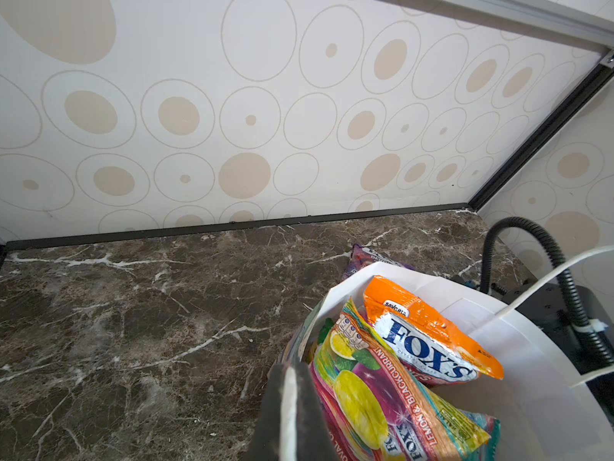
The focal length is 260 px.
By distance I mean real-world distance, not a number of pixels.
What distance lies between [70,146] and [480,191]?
1.030 meters

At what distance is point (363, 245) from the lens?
2.010ft

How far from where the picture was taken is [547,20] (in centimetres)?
44.5

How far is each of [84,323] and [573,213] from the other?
106.3 cm

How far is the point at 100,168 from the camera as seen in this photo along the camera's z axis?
38.8 centimetres

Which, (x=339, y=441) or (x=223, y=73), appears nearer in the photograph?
(x=339, y=441)

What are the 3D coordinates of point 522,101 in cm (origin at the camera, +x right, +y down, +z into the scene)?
(49.2, -27.7, 62.8)

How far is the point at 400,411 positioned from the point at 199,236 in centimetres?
43.6

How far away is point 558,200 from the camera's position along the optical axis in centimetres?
71.6

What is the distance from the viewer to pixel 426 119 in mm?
568

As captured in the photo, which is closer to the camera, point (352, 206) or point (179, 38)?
point (179, 38)

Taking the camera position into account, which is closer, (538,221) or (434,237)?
(434,237)

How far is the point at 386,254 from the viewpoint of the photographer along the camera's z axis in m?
0.616

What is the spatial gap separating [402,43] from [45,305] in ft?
2.200

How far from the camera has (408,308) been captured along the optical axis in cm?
23.6

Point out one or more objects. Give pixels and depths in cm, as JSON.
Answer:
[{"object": "orange packet", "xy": [431, 331], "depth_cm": 23.0}]

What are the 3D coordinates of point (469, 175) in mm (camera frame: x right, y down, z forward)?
(465, -149, 782)

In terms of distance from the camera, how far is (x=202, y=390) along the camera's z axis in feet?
1.150
